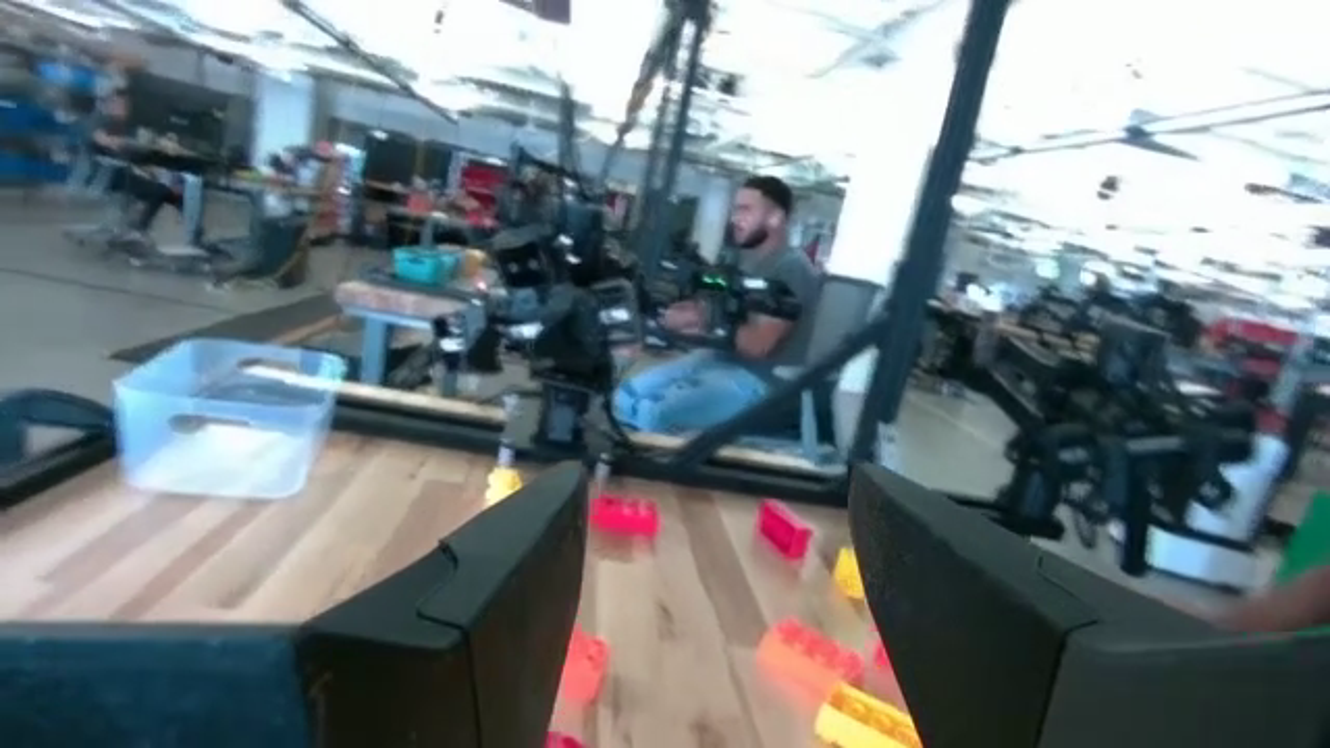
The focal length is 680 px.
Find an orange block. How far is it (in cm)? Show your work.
Position in the image: (801, 655)
Endpoints: (766, 636), (851, 683)
Size in the image = sqrt((851 - 766)^2 + (683 - 636)^2) = 97 px
Physical size: about 6.4 cm
Depth = focal length * physical size / size in the image = 680 * 6.4 / 97 = 44.9 cm
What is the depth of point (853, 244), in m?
4.205
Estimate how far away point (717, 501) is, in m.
0.748
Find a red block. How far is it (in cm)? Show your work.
Position in the image: (782, 528)
Endpoints: (759, 511), (807, 550)
Size in the image = sqrt((807 - 759)^2 + (550 - 511)^2) = 62 px
Physical size: about 6.5 cm
Depth = focal length * physical size / size in the image = 680 * 6.5 / 62 = 71.3 cm
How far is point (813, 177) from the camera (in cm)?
424.6
